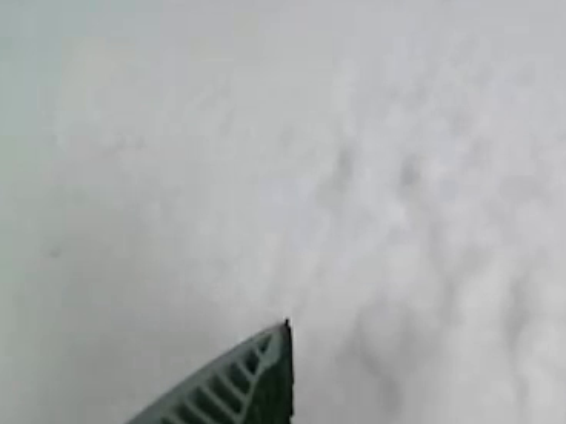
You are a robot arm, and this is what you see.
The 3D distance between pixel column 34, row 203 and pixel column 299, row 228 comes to 75 mm.
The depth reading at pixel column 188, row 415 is 97 mm.
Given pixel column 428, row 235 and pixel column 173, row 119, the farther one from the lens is pixel column 173, row 119.
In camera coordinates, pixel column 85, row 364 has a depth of 173 mm.
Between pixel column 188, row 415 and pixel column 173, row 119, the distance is 118 mm.
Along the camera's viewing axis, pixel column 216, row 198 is 186 mm out.
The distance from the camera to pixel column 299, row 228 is 178 mm.
